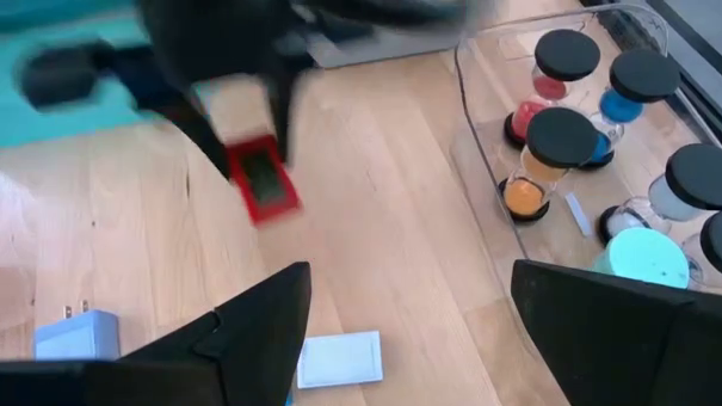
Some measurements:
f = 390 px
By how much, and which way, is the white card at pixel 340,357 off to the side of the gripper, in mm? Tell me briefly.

40 millimetres left, roughly.

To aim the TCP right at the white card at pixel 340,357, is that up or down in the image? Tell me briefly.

It has to go down to point at the white card at pixel 340,357.

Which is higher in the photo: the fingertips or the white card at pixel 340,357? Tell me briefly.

In the photo, the fingertips appear higher than the white card at pixel 340,357.

